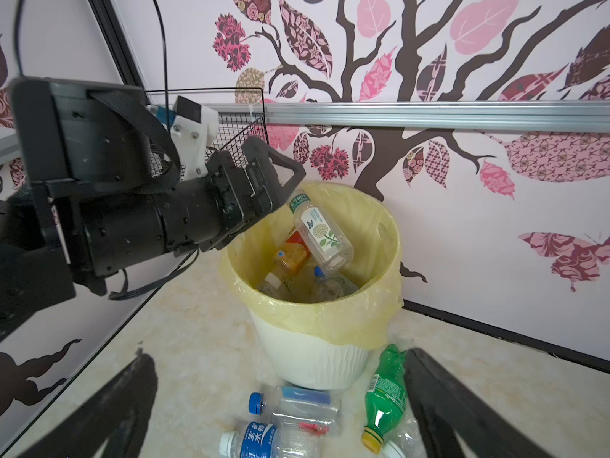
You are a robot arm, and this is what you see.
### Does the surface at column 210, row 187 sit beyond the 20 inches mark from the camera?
no

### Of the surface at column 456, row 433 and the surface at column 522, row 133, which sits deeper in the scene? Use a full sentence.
In this photo, of the surface at column 456, row 433 and the surface at column 522, row 133, the more distant one is the surface at column 522, row 133.

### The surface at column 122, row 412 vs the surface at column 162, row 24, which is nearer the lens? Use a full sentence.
From the camera's viewpoint, the closer of the surface at column 122, row 412 and the surface at column 162, row 24 is the surface at column 122, row 412.

